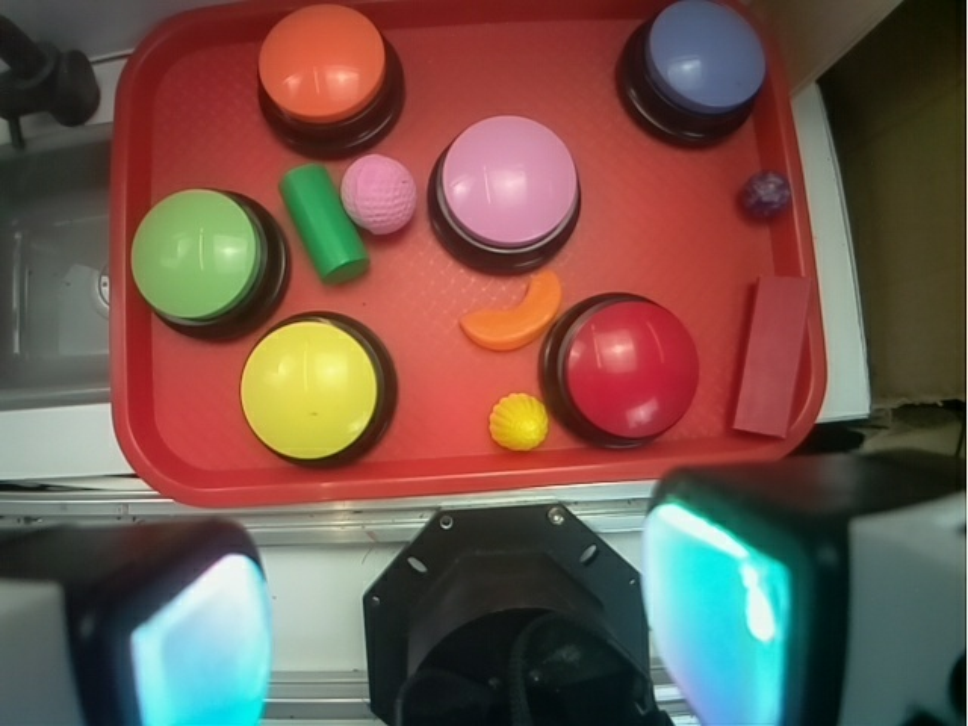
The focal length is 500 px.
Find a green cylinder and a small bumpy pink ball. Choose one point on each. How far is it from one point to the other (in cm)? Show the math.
Green cylinder: at (324, 223), depth ≈ 26.1 cm
Small bumpy pink ball: at (378, 194), depth ≈ 25.6 cm
Offset across the image ≈ 3.2 cm
Depth offset = 26.1 - 25.6 = 0.5 cm
Distance = √(offset across the image² + depth offset²) = √(3.2² + 0.5²) = 3.2 cm
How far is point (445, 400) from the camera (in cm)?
28.6
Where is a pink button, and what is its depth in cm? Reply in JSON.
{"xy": [508, 185], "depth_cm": 26.0}
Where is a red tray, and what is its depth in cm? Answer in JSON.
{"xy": [152, 439], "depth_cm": 27.7}
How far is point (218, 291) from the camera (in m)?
0.259
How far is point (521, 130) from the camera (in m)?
0.263
